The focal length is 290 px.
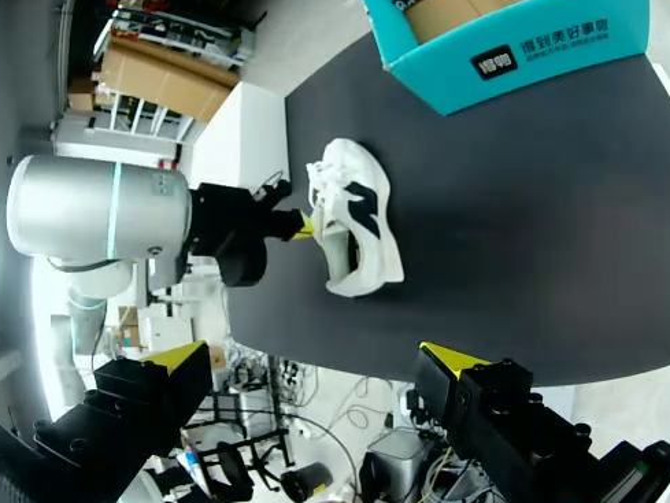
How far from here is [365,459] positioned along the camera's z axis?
36.65 inches

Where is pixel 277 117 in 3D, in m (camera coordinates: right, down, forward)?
(-0.149, -0.357, 0.702)

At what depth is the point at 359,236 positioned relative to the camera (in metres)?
0.425

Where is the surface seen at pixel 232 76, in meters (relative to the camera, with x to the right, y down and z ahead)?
(-1.252, -2.193, 2.981)

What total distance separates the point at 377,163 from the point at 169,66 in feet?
11.334

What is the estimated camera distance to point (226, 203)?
296 mm

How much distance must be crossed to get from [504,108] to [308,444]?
7.100 ft

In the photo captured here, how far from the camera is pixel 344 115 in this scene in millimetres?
567

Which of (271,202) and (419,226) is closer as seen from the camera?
(271,202)

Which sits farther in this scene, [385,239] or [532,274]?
[385,239]

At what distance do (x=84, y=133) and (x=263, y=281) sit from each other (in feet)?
17.644

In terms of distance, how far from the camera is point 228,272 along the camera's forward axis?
311 mm

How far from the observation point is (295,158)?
68.4 cm

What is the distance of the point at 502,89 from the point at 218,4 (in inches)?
207.19

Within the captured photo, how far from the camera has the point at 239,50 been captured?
9.017 feet

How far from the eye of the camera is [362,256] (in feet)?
1.382

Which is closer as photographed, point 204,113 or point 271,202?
point 271,202
